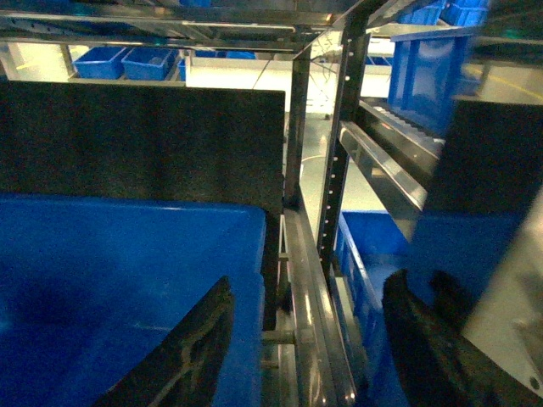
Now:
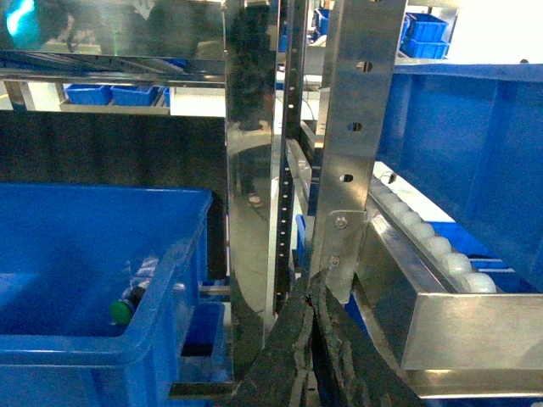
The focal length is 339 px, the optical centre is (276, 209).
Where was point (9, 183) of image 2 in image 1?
out of view
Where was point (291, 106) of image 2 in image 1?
[351, 78]
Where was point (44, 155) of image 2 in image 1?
out of view
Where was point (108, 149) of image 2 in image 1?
[100, 140]
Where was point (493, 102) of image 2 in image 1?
out of view
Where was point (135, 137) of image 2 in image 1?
[143, 121]
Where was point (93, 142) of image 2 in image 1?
[76, 129]
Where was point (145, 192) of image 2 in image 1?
[160, 211]
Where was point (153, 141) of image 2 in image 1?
[172, 127]
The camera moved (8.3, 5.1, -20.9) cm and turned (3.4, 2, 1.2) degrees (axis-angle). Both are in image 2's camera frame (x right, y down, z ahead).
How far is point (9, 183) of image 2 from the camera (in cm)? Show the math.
In image 1: out of view, so can't triangulate
Depth by eye ~ 53.6 cm
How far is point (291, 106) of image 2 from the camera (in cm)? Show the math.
In image 1: (351, 78)
Lens distortion: small
Without the rotation = (351, 78) rotated by (-3.4, -2, -1.2) degrees = (335, 100)
Shift in x = 335 - 291 = 44 px
Pixels from centre = 335 - 276 = 59 px
Depth = (focal length * move right - pixels from centre * move ahead) / shift = (339 * 8.3 - 59 * (-20.9)) / 44 = (2813.7 - (-1233.1)) / 44 = 4046.8 / 44 = 92.0 cm
